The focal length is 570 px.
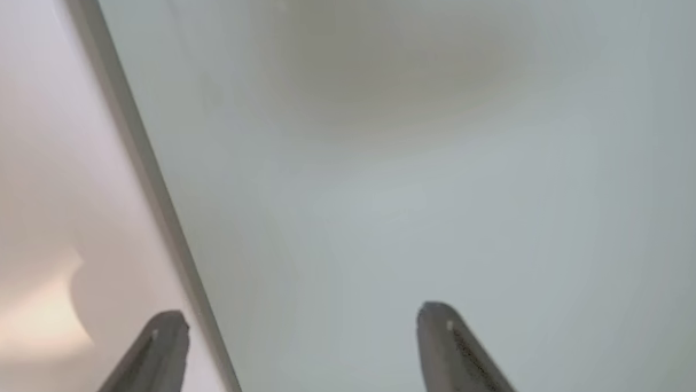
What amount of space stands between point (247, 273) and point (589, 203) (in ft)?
0.613

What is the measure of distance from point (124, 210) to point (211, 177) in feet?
0.168

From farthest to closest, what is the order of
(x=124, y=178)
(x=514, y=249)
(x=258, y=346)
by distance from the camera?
(x=258, y=346) → (x=514, y=249) → (x=124, y=178)

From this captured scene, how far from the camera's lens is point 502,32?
247mm

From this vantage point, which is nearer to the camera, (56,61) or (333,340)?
(56,61)

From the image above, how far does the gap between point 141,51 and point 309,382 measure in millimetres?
241

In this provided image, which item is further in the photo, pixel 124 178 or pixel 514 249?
pixel 514 249

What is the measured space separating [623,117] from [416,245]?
11.6cm

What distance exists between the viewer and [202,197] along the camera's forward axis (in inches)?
11.08

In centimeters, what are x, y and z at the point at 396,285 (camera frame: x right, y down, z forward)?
(2.8, 5.3, 32.6)

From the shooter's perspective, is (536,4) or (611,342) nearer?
(536,4)

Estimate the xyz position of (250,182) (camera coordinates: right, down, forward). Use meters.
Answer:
(-0.049, -0.006, 0.279)

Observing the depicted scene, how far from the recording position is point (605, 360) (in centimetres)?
38.1

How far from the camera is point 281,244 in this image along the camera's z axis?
0.994ft

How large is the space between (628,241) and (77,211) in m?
0.296

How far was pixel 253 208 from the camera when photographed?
0.945 ft

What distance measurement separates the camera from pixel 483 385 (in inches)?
3.33

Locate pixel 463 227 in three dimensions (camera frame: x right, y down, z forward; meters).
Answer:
(0.061, 0.017, 0.305)

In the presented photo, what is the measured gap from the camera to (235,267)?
1.020 ft

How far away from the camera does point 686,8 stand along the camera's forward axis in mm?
248

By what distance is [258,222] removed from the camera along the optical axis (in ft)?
0.963

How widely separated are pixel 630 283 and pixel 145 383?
0.324 m

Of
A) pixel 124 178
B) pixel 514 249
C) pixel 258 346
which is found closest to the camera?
pixel 124 178
